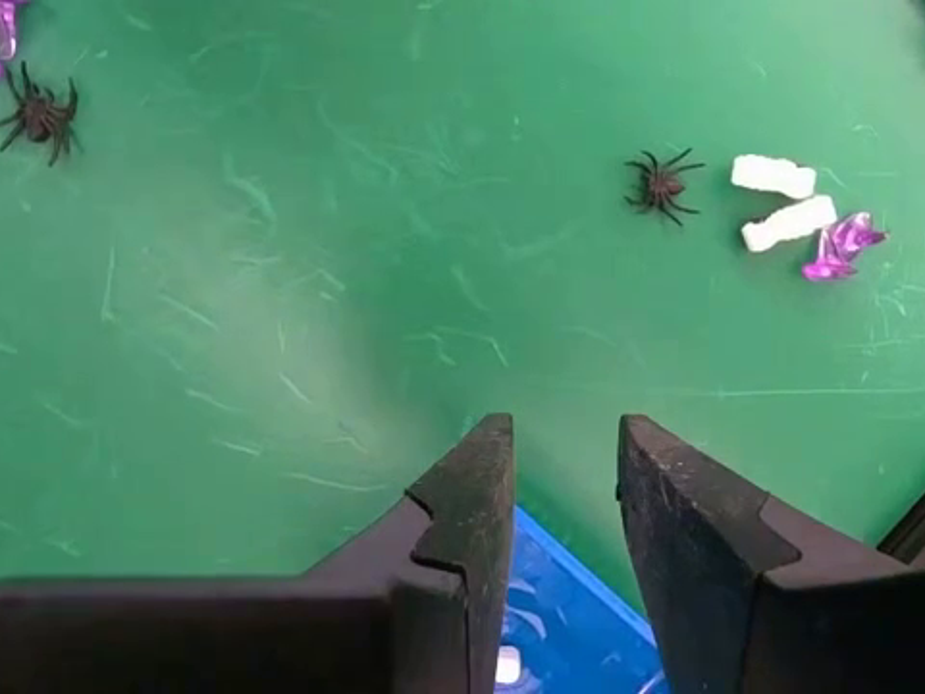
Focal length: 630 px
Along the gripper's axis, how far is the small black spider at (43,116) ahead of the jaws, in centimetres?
14.0
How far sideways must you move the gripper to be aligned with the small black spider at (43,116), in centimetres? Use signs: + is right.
-18.2
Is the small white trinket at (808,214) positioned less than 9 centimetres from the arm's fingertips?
No
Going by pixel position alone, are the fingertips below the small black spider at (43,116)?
Yes
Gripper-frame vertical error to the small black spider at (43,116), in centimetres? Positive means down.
-5.3
